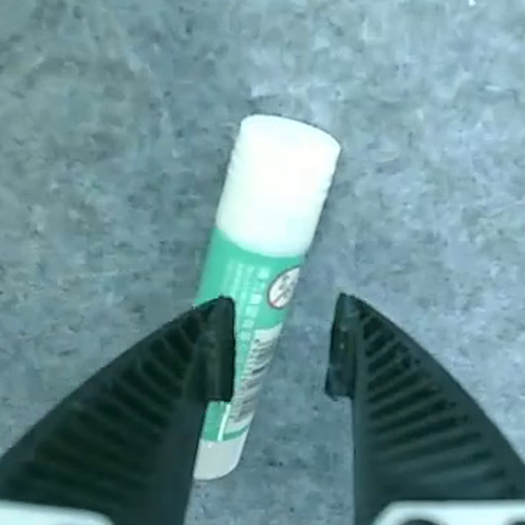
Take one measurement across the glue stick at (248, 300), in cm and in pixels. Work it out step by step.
Physical size ≈ 1.9 cm
Endpoints: (199, 286), (286, 311)
Size in the image = √((286 - 199)² + (311 - 286)²) = 91 px
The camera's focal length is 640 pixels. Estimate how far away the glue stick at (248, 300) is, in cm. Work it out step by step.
Distance = focal length × physical size / size in the image = 640 × 1.9 / 91 = 13.4 cm
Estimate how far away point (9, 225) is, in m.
0.143
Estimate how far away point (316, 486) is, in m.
0.170
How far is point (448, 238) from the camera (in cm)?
14.1
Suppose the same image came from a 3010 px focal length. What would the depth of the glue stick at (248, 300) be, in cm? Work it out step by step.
Distance = focal length × physical size / size in the image = 3010 × 1.9 / 91 = 62.8 cm
